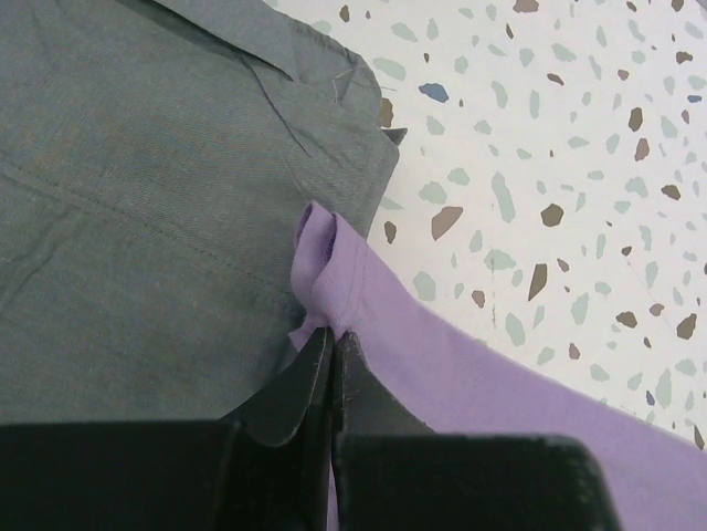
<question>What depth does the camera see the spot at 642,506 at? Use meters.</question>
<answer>0.265m, roughly.</answer>
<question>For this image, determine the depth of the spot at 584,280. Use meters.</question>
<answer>0.283m from the camera.</answer>
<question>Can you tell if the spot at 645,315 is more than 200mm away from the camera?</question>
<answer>Yes</answer>
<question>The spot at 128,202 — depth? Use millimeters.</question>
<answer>Estimated at 177mm.</answer>
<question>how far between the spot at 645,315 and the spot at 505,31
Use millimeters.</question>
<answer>I get 216mm.</answer>
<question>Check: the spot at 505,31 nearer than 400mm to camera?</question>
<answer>Yes</answer>
